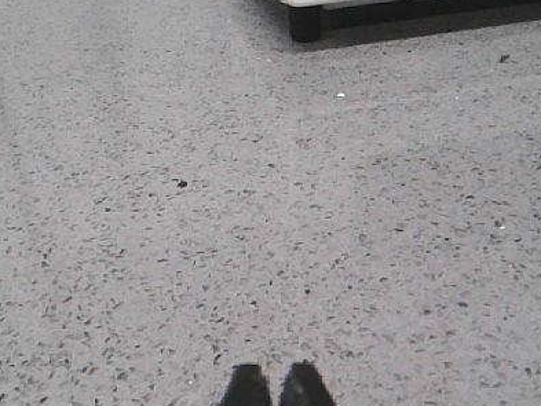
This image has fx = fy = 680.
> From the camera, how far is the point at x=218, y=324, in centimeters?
I'd estimate 19.5 centimeters.
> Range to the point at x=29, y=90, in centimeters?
Around 34.7 centimeters.
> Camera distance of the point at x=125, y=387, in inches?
The camera is 7.0 inches from the point at x=125, y=387.
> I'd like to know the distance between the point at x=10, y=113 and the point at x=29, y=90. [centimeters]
Best guess: 2.7 centimeters.
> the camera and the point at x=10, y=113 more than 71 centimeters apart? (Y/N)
N
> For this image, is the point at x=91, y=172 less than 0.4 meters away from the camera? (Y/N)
Y
